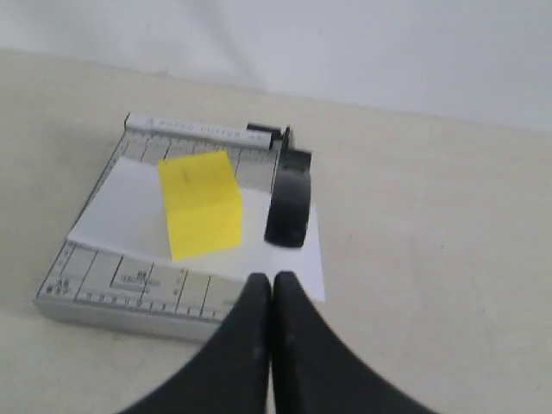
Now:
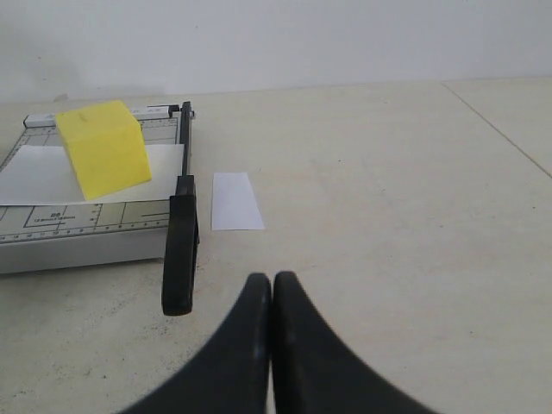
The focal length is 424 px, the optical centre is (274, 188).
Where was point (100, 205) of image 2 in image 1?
[185, 273]
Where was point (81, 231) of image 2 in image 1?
[163, 308]
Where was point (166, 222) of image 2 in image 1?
hidden
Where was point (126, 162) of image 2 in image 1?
[219, 231]
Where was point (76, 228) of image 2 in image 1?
[159, 303]
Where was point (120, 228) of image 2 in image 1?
[201, 316]
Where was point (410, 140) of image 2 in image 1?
[530, 236]
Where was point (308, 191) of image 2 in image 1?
[400, 286]
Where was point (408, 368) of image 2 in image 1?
out of view
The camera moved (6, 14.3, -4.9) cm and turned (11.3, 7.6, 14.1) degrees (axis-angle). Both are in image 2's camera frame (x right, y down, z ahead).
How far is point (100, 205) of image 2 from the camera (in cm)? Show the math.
Same point in image 1: (185, 273)
Lens distortion: small
Without the rotation = (185, 273) rotated by (-11.3, -7.6, -14.1) degrees = (154, 398)
Shift in y = 398 − 205 = 193 px
Pixels from centre = 398 − 188 = 210 px
Depth = (focal length × move down − pixels from centre × move ahead) / shift = (424 × 14.3 − 210 × (-4.9)) / 193 = (6063.2 − (-1029)) / 193 = 7092.2 / 193 = 36.7 cm
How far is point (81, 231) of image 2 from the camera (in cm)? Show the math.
Same point in image 1: (163, 308)
Lens distortion: small
Without the rotation = (163, 308) rotated by (-11.3, -7.6, -14.1) degrees = (137, 447)
Shift in y = 447 − 231 = 216 px
Pixels from centre = 447 − 188 = 259 px
Depth = (focal length × move down − pixels from centre × move ahead) / shift = (424 × 14.3 − 259 × (-4.9)) / 216 = (6063.2 − (-1269.1)) / 216 = 7332.3 / 216 = 33.9 cm
